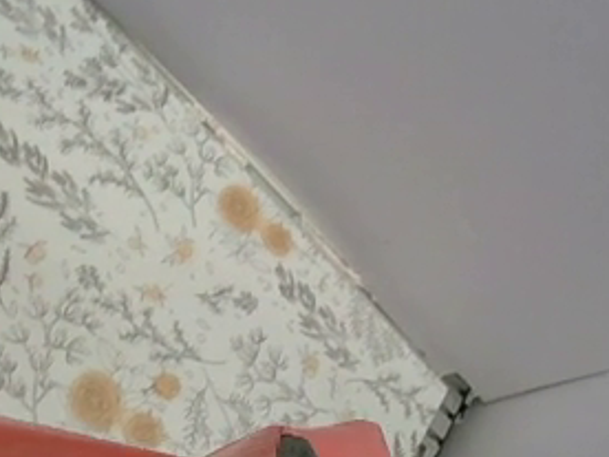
### Let me know the depth of the surface at (91, 34).
67.1 cm

### Let me check the distance from the surface at (433, 411) to the surface at (385, 133).
25.7 cm

### Guess how far the surface at (565, 131) is from the lens.
58.3 cm

### Would you say the surface at (418, 307) sits under 31 cm away from the camera? (yes/no)
no

### Is the surface at (433, 411) less than 200 cm out from the lens? (yes/no)
yes

### Estimate the distance between the camera and the surface at (56, 182).
61.3 cm

### Which one is less deep in the scene, the surface at (385, 133) or the surface at (440, 420)?
the surface at (385, 133)

